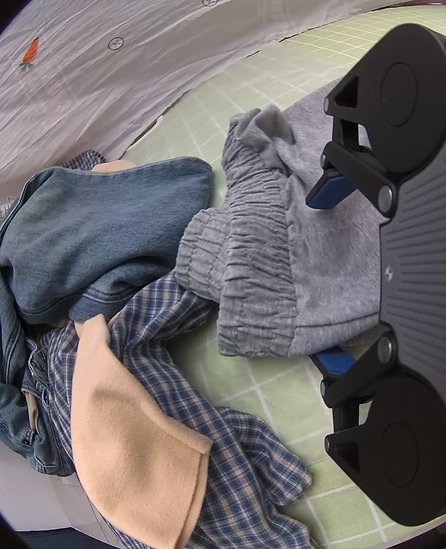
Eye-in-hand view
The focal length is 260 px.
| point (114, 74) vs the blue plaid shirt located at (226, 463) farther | Point (114, 74) |
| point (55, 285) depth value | 187 mm |
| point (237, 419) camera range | 149 mm |
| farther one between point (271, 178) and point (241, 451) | Point (271, 178) |
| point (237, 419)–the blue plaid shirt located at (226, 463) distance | 34 mm |
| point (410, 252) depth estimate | 52 mm |
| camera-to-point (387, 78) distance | 48 mm |
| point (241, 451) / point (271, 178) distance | 182 mm |
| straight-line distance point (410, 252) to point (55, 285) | 258 mm |
